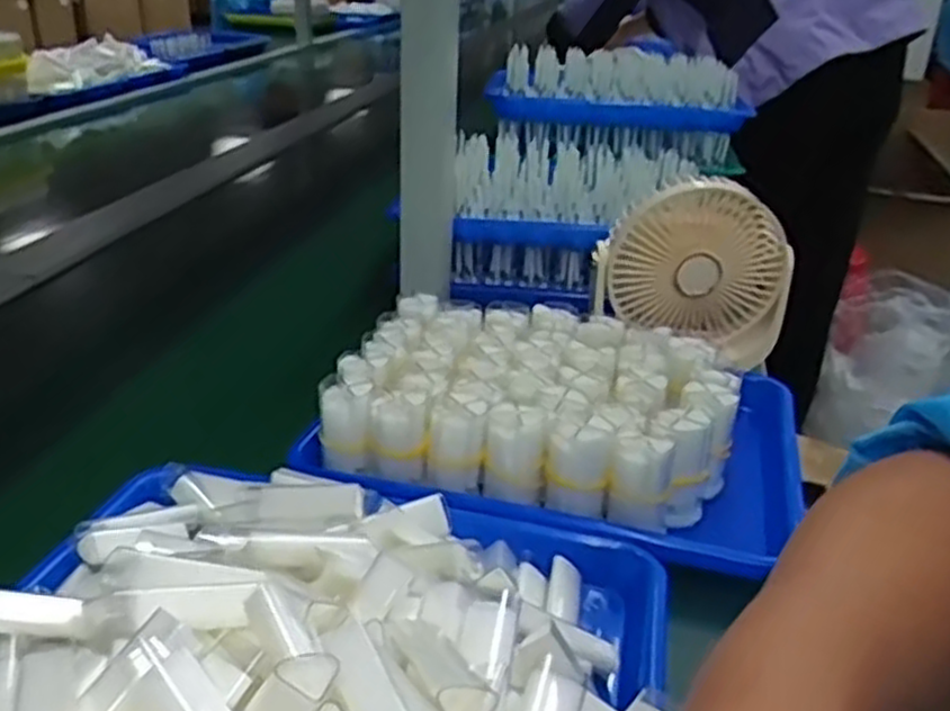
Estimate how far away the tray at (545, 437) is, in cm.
60.6
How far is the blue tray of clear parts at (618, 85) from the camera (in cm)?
104.6
